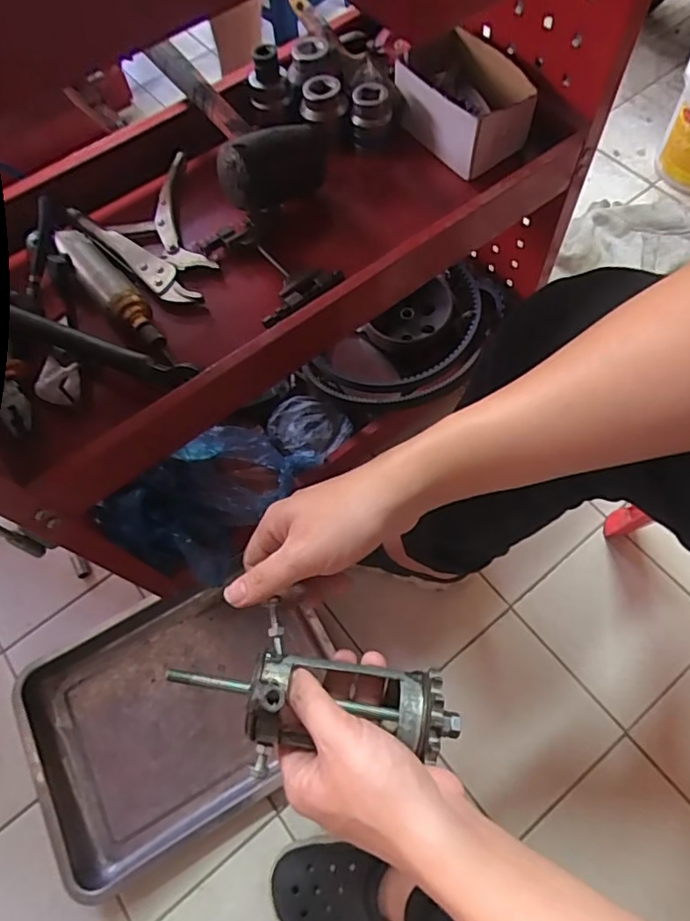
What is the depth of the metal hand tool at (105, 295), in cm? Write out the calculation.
Edges: (55, 232), (165, 346)
True span across the view ~ 15.4 cm
Span in the image = sqrt((165 - 55)**2 + (346 - 232)**2) = 158 px
Focal length ~ 560 px
Depth = focal length * true span / span in the image = 560 * 15.4 / 158 = 54.6 cm
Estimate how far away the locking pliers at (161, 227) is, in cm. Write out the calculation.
Edges: (67, 210), (204, 302)
True span across the view ~ 17.5 cm
Span in the image = sqrt((204 - 67)**2 + (302 - 210)**2) = 165 px
Depth = focal length * true span / span in the image = 560 * 17.5 / 165 = 59.4 cm
